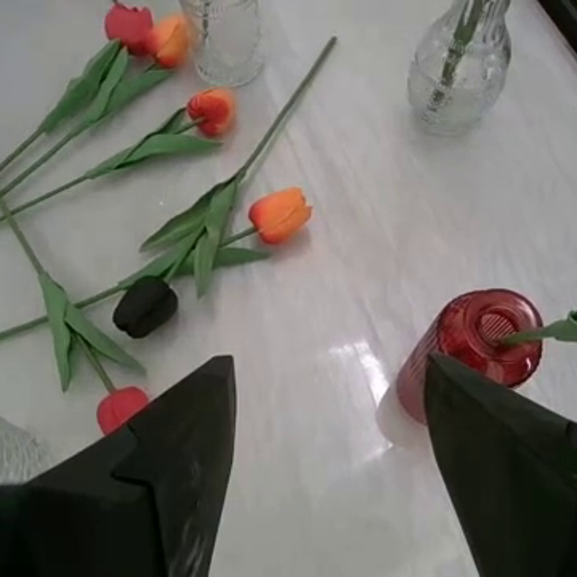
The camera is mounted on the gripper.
How far are the gripper fingertips from the red tulip at (117, 403)?

approx 249 millimetres

Lateral shift needed to align the end effector with the red vase?

Roughly 86 millimetres to the right for the red vase.

The leaf at (56, 302) sideways from the fingers: how far?

Looks like 172 millimetres to the left.

How far across, left or right, is the orange tulip at (281, 210) from the jaws?

Should be 13 millimetres to the left.

Measured only along the gripper's pointing direction, how far away from the fingertips is the red vase?

About 127 millimetres.

depth from camera for the orange tulip at (281, 210)

Somewhere near 374 millimetres.

